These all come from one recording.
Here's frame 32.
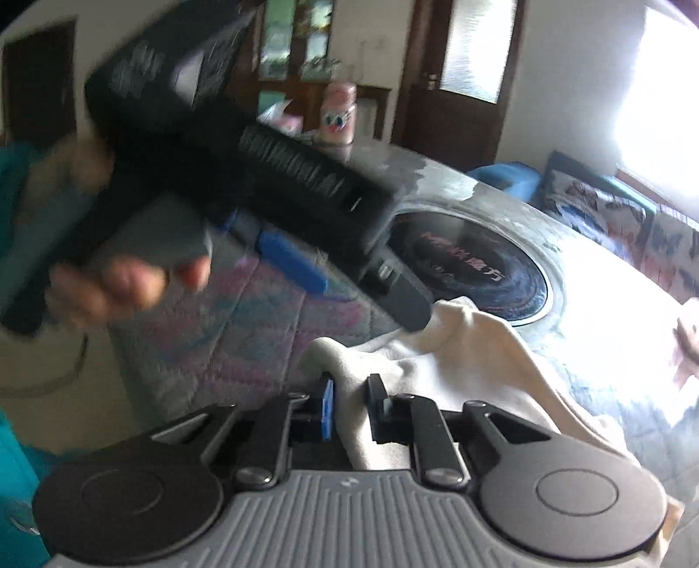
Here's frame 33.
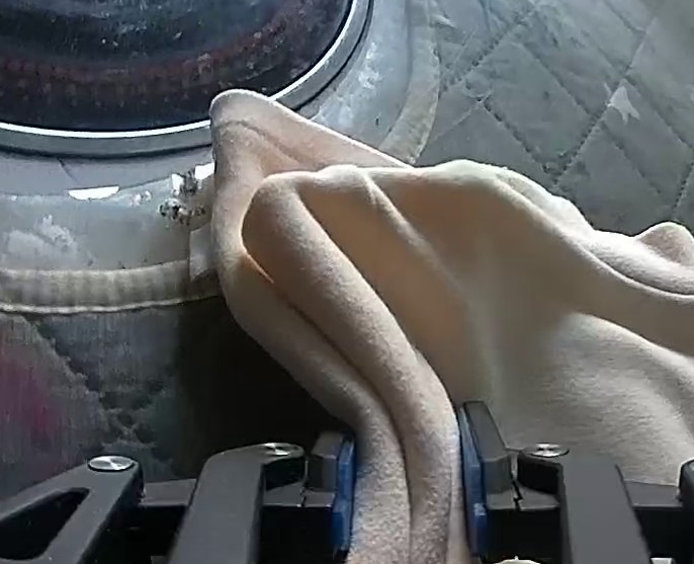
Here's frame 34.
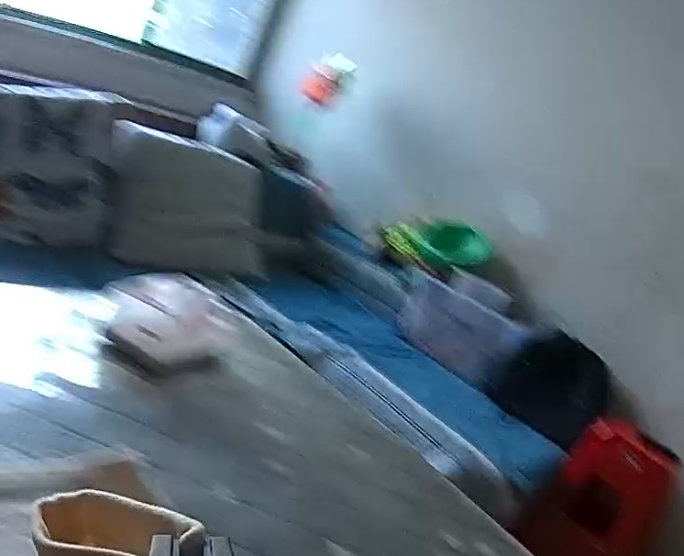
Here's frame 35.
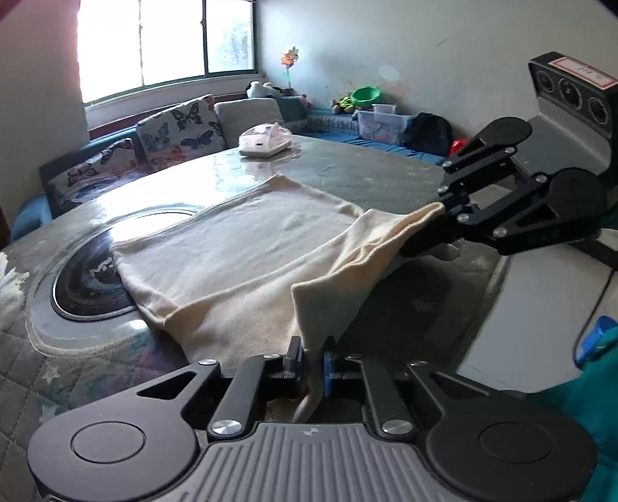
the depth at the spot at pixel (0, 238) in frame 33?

15.8 cm

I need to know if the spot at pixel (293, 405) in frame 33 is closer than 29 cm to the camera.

yes

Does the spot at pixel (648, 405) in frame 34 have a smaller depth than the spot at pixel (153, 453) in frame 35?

no

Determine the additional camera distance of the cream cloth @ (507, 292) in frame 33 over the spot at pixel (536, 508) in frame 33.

8.4 cm

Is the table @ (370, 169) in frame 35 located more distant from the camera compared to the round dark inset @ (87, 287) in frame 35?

yes

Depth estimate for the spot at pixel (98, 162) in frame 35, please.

137.8 cm

